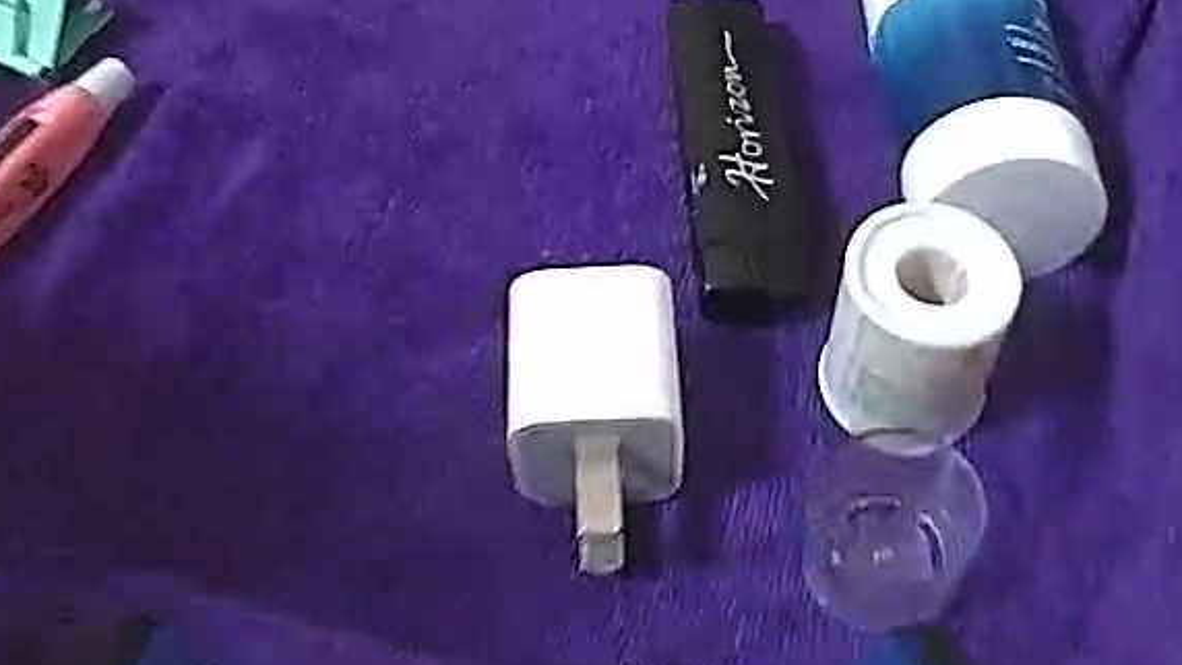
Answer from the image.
In the picture, if the white charger plug slid a little to the left, would the sideways gap between the white charger plug and the blue-white bottle seen at 957,11 widen?
A) no B) yes

B

Measuring how far the white charger plug is from the blue-white bottle seen at 957,11, with the tape's end hooked on the blue-white bottle seen at 957,11, which way does the tape run across the photo: right or left?
A) left B) right

A

